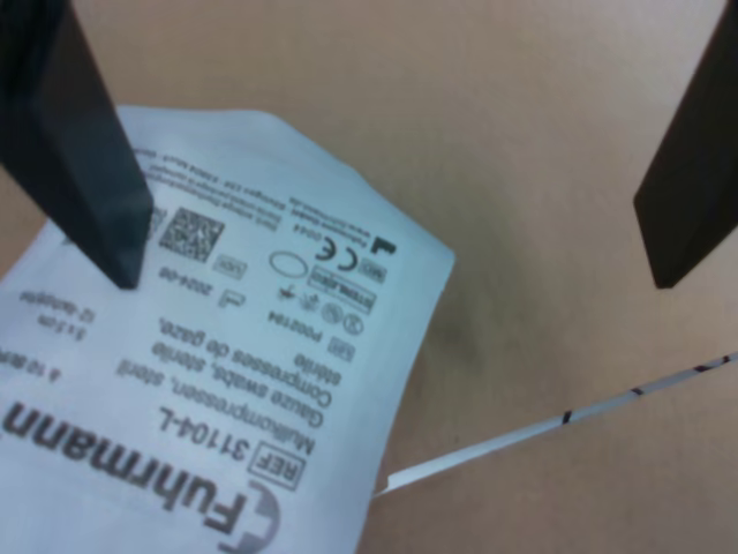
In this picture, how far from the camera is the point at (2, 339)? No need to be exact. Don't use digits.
eleven centimetres

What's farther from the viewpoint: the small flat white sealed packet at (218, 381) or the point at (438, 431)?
the point at (438, 431)

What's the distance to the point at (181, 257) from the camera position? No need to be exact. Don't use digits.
twelve centimetres

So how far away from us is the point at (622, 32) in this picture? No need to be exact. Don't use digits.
twenty-three centimetres

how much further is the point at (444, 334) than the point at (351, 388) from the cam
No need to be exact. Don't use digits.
four centimetres

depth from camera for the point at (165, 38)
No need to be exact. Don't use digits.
eighteen centimetres

